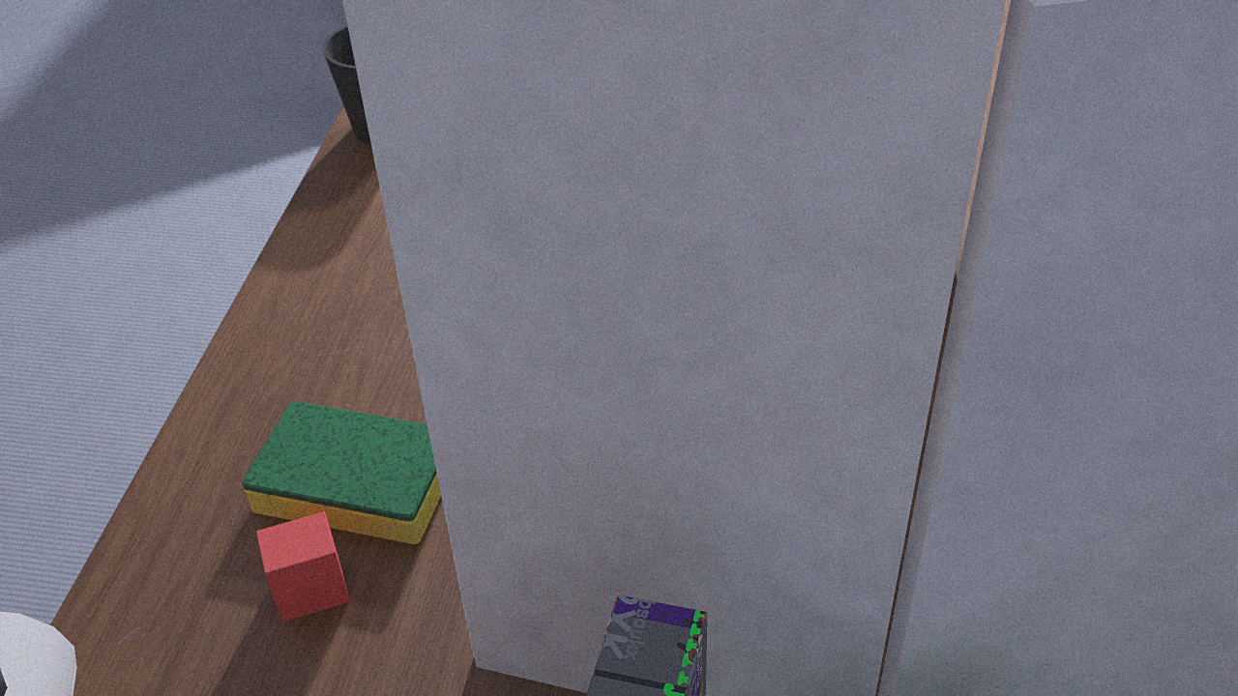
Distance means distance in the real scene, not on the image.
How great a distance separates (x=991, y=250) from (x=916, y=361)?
2.43 inches

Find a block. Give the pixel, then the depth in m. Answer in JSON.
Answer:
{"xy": [302, 566], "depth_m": 0.701}

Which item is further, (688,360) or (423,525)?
(423,525)

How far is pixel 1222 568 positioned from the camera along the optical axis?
22.48 inches

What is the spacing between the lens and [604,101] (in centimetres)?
42.7

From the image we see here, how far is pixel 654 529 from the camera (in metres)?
0.576

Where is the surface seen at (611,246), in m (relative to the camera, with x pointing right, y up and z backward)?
(-0.003, 0.036, -0.469)

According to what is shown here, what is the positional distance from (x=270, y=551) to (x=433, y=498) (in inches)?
4.11

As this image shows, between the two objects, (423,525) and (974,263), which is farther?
(423,525)

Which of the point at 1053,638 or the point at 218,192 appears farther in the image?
the point at 218,192

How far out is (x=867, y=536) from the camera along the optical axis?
53.9 cm

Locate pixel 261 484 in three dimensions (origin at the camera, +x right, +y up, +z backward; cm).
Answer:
(-20.5, -7.9, -76.1)

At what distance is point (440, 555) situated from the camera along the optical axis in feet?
2.477

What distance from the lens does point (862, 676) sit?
0.608 metres

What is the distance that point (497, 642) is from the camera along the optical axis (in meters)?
0.678

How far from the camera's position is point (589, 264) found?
1.570 ft

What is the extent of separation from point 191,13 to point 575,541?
2422 mm

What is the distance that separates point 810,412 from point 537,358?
4.28 inches
